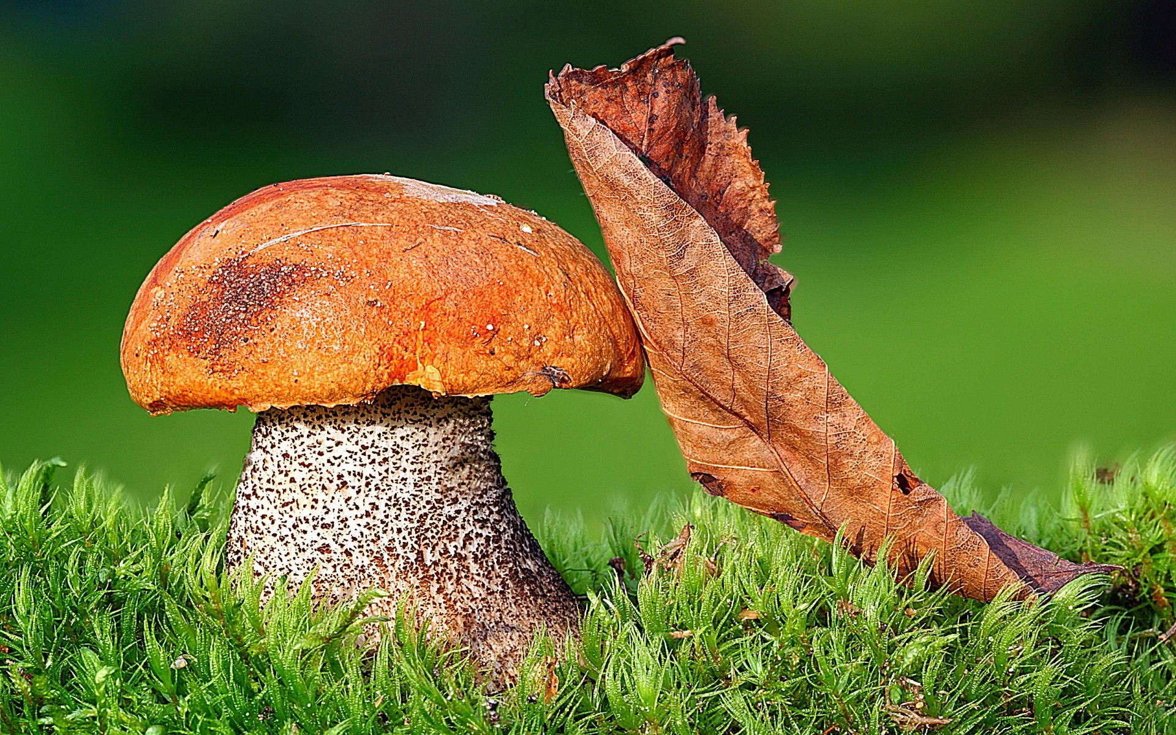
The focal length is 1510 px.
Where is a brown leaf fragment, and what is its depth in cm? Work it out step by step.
Position in the image: (748, 335)
Endpoints: (565, 67), (979, 599)
Apparent span = sqrt((979 - 565)^2 + (599 - 67)^2) = 674 px
Actual span: about 8.2 cm
Depth = focal length * actual span / apparent span = 1510 * 8.2 / 674 = 18.4 cm
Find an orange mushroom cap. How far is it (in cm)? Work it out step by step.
Position in the image: (372, 302)
Endpoints: (132, 306), (618, 295)
Apparent span = sqrt((618 - 132)^2 + (306 - 295)^2) = 486 px
Actual span: about 5.8 cm
Depth = focal length * actual span / apparent span = 1510 * 5.8 / 486 = 18.0 cm
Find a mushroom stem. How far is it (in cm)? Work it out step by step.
Position in the image: (400, 520)
Endpoints: (255, 439), (576, 615)
Apparent span = sqrt((576 - 255)^2 + (615 - 439)^2) = 366 px
Actual span: about 4.7 cm
Depth = focal length * actual span / apparent span = 1510 * 4.7 / 366 = 19.4 cm
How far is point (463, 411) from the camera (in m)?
0.20
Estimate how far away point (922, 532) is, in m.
0.19
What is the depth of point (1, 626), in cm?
18.9
